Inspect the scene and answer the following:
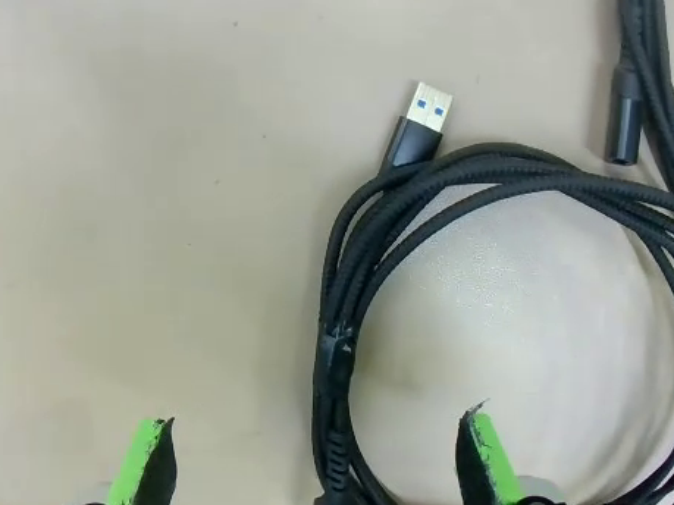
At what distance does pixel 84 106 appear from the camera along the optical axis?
157 millimetres

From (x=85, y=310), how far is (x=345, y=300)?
0.091 meters

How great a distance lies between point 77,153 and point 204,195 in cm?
4.7

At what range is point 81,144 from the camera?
15.9cm

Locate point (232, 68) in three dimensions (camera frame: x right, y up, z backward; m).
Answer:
(-0.032, 0.058, -0.157)

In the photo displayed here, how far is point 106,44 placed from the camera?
0.153 metres

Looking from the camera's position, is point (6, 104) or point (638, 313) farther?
point (638, 313)

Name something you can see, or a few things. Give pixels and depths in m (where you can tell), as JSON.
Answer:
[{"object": "bench", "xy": [59, 135], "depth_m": 0.158}, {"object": "coiled cable", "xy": [334, 355]}]

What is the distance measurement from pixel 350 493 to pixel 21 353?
0.430 ft

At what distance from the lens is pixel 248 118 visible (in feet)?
0.527

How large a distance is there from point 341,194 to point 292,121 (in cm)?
2.7

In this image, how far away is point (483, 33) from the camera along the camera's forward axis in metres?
0.158

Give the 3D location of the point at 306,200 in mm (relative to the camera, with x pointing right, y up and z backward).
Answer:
(-10, 16, -166)

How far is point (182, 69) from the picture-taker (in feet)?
0.514

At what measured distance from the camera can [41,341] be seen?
171 millimetres

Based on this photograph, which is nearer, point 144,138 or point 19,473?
point 144,138

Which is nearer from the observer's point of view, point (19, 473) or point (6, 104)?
point (6, 104)

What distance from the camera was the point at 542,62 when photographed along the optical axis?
0.526 feet
